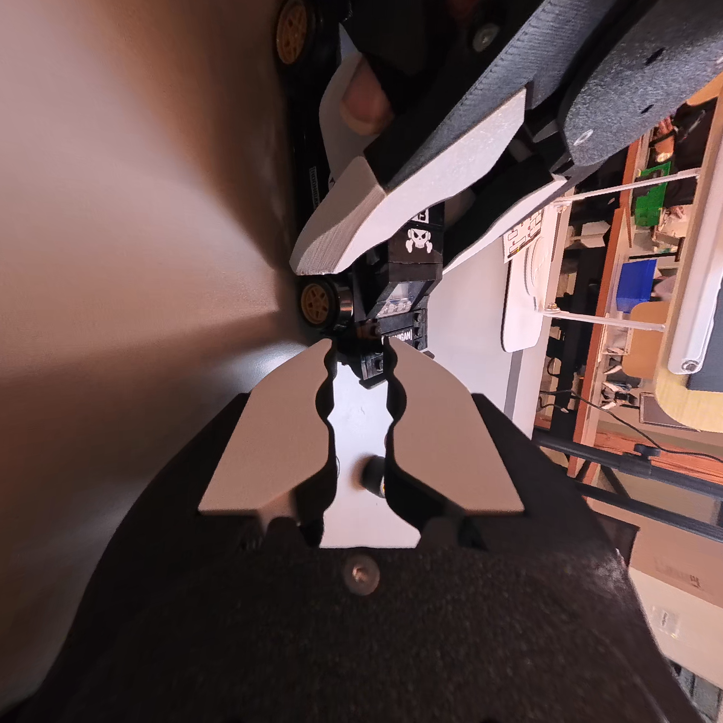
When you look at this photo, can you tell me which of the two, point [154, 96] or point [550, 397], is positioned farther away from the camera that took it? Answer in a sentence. Point [550, 397] is further away.
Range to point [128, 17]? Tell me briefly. 87 millimetres.
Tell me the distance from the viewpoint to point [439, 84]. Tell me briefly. Depth: 72 millimetres.
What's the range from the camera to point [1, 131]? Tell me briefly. 73 millimetres, roughly.
